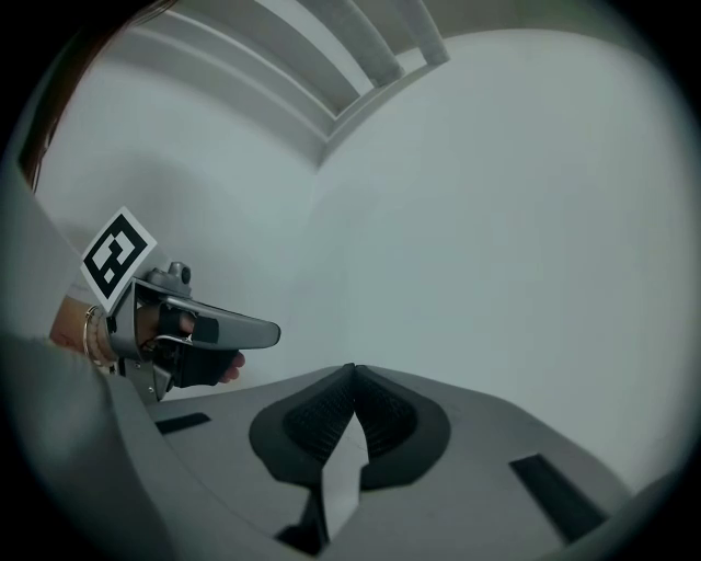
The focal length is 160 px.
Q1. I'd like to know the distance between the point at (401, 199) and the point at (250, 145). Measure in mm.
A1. 482 mm

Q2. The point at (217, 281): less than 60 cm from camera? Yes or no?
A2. yes

